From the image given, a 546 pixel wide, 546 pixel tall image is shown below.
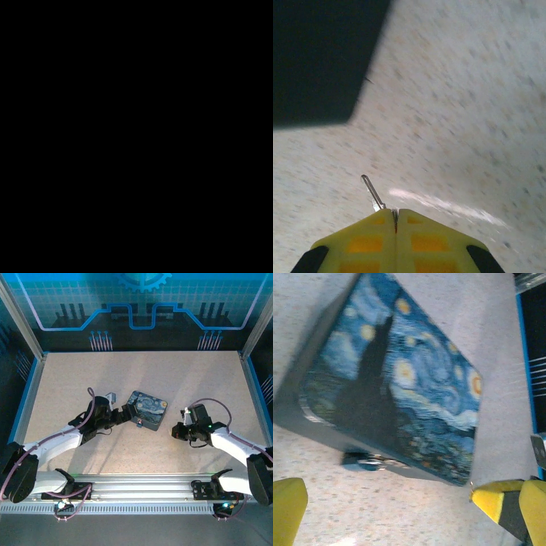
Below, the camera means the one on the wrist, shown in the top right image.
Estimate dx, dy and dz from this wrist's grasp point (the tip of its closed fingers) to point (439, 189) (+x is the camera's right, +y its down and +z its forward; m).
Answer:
(0.022, -0.006, 0.031)

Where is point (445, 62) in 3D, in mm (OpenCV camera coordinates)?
(18, -37, 114)

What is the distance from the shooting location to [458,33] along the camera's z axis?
4.32 inches

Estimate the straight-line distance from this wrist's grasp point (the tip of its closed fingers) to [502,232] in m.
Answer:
0.054

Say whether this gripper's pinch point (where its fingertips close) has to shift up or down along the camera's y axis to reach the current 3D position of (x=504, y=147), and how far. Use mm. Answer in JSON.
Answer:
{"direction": "up", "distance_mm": 31}

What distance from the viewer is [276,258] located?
0.230 meters

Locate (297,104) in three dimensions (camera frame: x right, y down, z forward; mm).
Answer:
(-55, -15, 105)

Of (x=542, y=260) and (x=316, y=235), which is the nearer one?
(x=542, y=260)

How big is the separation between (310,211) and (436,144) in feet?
0.444

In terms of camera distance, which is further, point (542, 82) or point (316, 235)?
point (316, 235)

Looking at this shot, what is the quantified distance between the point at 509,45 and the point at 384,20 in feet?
0.223

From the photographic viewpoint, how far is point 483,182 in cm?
11.1

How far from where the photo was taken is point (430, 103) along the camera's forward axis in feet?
0.396

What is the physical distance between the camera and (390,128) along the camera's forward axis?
0.135 m

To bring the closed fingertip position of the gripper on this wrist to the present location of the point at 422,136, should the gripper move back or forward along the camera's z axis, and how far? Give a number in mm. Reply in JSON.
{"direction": "forward", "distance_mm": 33}

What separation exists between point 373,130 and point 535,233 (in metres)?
0.101

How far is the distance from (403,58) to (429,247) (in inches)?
3.81

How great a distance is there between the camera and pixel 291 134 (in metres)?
0.188

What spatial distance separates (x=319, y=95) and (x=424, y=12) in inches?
2.75

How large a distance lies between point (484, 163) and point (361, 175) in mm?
82

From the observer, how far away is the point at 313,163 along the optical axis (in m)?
0.177

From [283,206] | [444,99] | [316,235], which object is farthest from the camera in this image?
[283,206]

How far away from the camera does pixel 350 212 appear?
16.1 cm

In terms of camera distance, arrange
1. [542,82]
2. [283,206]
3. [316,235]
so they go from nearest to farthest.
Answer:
[542,82], [316,235], [283,206]

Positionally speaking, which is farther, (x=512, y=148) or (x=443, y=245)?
(x=512, y=148)

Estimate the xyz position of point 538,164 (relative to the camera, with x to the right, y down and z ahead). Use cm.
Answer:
(5.5, 1.2, 9.9)

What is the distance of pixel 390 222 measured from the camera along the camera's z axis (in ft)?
0.253
